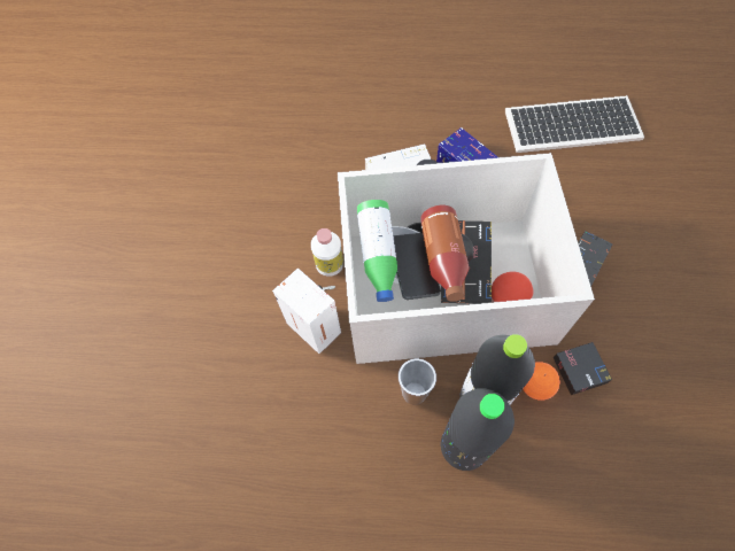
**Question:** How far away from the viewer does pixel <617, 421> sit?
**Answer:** Roughly 1.043m.

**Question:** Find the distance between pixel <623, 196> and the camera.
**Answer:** Somewhere near 1.262m.

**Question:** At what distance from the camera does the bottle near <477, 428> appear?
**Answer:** The depth is 0.787m.

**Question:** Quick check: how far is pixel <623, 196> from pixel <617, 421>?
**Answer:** Around 0.511m.

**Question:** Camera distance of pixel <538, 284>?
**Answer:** Roughly 1.168m.

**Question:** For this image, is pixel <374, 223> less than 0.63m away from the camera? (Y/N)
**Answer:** N

